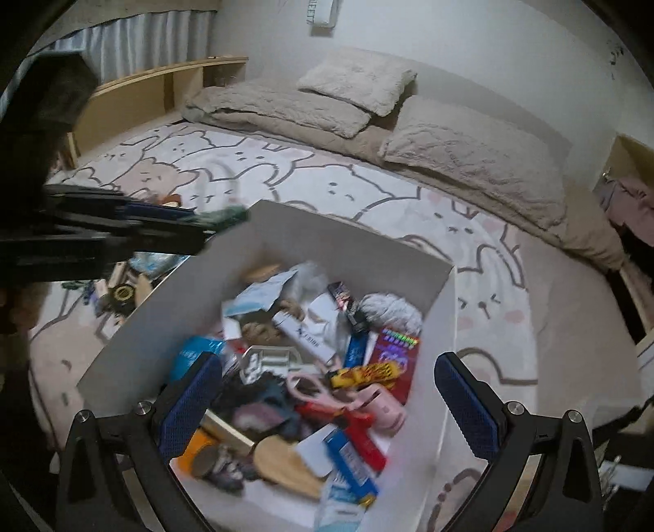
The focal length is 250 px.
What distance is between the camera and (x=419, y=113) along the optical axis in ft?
2.362

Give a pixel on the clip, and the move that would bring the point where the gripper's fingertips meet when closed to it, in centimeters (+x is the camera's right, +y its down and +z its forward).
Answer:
(223, 217), offset (-6.2, -7.3, 0.3)

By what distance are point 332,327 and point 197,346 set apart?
148 millimetres

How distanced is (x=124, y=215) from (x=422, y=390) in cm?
28.0

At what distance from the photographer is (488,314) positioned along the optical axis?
0.370m

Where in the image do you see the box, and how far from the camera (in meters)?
[352,246], 0.308 meters

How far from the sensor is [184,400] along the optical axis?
71 millimetres

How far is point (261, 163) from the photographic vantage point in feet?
2.071

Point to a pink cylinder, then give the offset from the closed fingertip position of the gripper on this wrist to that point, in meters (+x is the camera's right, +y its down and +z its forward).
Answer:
[386,409], offset (0.055, 0.089, 0.091)

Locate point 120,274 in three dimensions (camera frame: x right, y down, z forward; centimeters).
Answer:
(-33.5, -1.1, 30.1)

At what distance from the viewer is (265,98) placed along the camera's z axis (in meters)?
0.751

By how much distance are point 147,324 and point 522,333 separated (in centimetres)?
53.2

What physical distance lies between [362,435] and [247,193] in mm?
508

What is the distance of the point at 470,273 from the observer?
0.438 metres

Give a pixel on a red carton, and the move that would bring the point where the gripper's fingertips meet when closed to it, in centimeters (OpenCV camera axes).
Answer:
(395, 356), offset (7.5, 5.1, 15.1)

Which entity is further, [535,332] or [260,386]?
[535,332]

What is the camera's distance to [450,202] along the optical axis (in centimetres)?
62.4

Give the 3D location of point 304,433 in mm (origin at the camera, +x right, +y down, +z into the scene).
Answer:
(-23, 138, 200)

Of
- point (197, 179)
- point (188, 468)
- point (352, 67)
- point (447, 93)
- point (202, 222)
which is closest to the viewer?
point (202, 222)

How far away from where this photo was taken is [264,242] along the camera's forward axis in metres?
0.353

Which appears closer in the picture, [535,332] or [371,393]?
[371,393]
